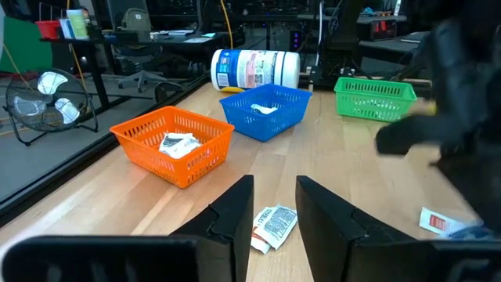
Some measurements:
If the desk fan were moved to exactly where the white packet at 274,230 is, would it look bigger in the photo? Return JSON.
Answer: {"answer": "yes"}
Which of the green bin at 371,99 or the white packet at 274,230 would throw a shadow covering more area if both stood equally far from a single light? Return JSON.
Answer: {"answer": "the green bin"}
For a close-range photo scan at the same distance, which of the desk fan or the white packet at 274,230 would take fewer shots to cover completely? Return JSON.
Answer: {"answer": "the white packet"}
Which would take more copies to span the length of a table: the green bin at 371,99 or the desk fan? Return JSON.
Answer: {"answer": "the green bin"}
A robot reported the desk fan as the less distant object compared with the white packet at 274,230. Was that report accurate? Return JSON.
Answer: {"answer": "no"}
To drag a selection box from the center of the white packet at 274,230 to the center of the desk fan in top-origin pixel coordinates, would the y displacement be negative or positive? Return JSON.
Answer: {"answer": "negative"}
